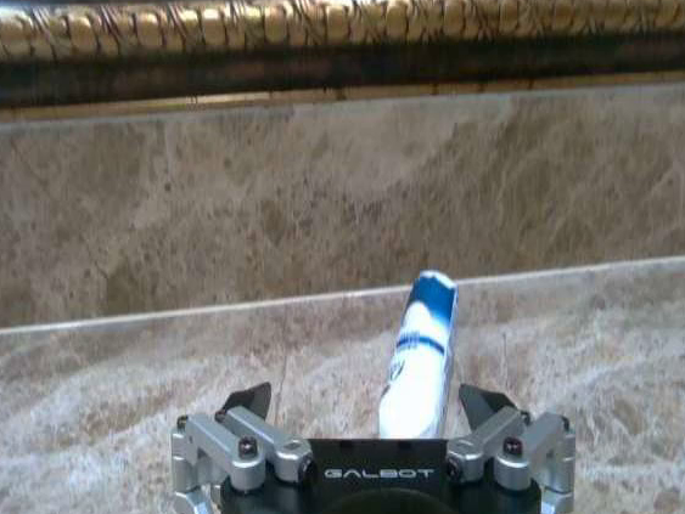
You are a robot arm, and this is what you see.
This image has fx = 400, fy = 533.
Question: What depth does the camera see the surface at column 546, row 44 at (cm)? Format: JSON
Answer: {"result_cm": 28.7}

Question: What's the camera depth reading for the surface at column 125, row 411 (cm)? Format: JSON
Answer: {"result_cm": 26.0}

Question: I want to know how far the surface at column 290, row 512 is from the camera. Give it in cm. Format: JSON
Answer: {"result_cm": 10.9}

